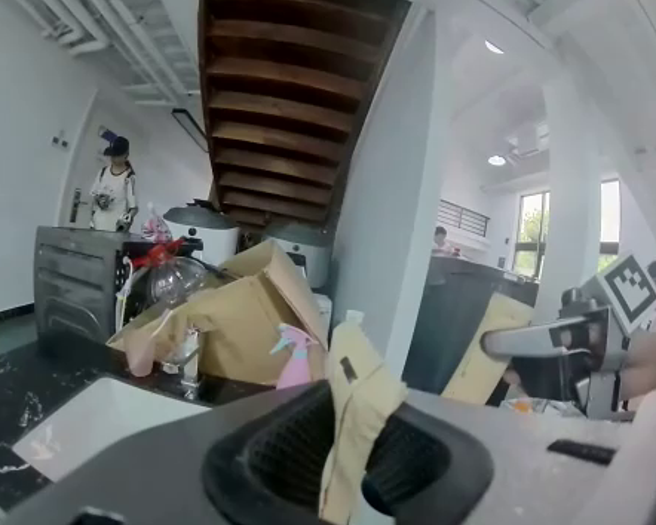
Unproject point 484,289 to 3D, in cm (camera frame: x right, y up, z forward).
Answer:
(73.8, -12.3, 91.1)

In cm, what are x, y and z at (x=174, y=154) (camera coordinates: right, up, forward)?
(-232.0, 163.9, 288.3)

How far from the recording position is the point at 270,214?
276.5cm

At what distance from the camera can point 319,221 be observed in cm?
279.7

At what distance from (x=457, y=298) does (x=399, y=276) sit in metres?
0.34

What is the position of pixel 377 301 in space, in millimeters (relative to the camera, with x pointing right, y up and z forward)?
(238, -189, 1042)

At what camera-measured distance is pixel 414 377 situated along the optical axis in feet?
3.14

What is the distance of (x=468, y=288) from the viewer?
914 millimetres

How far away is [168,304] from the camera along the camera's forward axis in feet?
2.23

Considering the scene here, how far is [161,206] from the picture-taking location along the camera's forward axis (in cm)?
283.7

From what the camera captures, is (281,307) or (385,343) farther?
(385,343)

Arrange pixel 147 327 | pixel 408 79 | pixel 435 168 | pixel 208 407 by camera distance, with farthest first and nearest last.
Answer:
pixel 408 79 → pixel 435 168 → pixel 147 327 → pixel 208 407

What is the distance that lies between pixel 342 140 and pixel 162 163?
266.8 centimetres

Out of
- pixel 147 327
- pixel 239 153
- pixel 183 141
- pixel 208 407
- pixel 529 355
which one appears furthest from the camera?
pixel 183 141

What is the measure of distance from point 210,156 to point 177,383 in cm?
221.5

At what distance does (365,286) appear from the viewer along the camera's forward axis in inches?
50.32

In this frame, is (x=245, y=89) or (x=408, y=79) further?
(x=245, y=89)

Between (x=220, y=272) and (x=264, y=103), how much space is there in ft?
5.09

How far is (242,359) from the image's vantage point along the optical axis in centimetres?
53.7

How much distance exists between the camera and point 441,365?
3.040 feet

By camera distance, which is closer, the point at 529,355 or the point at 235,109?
the point at 529,355

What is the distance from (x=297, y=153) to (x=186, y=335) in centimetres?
205.4

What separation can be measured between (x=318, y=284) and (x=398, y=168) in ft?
3.21
